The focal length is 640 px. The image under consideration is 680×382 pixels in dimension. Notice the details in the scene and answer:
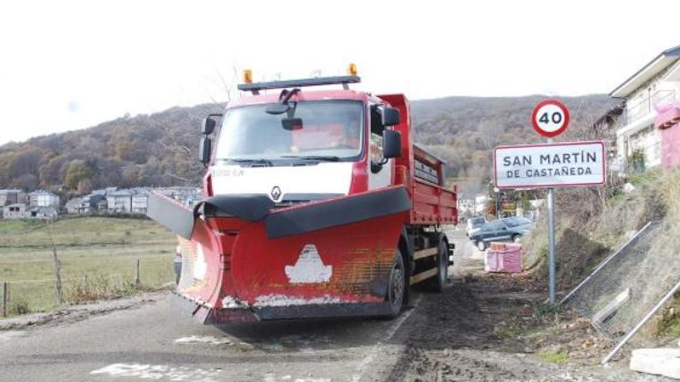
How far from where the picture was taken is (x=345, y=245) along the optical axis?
6796 mm

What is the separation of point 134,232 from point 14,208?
36.7 ft

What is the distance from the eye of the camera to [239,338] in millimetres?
7140

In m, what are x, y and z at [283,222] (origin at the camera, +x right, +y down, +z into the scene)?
(-0.55, 0.31, 6.32)

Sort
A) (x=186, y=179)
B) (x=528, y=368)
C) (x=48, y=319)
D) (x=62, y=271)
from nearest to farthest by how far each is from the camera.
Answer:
1. (x=528, y=368)
2. (x=48, y=319)
3. (x=186, y=179)
4. (x=62, y=271)

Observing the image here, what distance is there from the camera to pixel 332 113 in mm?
7842

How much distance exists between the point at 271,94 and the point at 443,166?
6.24 metres

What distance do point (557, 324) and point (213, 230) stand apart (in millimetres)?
4114

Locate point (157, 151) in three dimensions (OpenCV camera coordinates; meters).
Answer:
(-5.96, -1.30, 21.02)

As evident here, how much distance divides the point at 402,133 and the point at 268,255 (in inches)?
141

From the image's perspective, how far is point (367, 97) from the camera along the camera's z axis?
26.3ft

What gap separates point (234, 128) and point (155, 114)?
13911 millimetres

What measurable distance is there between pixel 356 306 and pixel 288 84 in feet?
10.9

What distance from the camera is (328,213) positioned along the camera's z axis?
6477 mm

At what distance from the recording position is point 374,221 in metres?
6.93

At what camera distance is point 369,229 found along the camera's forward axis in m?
6.93

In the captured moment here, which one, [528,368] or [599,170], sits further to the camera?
[599,170]

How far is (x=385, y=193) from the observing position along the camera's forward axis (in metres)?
7.01

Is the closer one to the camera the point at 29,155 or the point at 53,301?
the point at 53,301

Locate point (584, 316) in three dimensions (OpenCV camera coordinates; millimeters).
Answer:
(2895, 1483, 7566)

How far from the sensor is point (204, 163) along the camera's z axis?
8.55 meters

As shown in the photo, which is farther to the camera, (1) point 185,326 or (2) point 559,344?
(1) point 185,326

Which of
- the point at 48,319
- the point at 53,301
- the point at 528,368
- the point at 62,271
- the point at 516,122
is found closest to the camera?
the point at 528,368
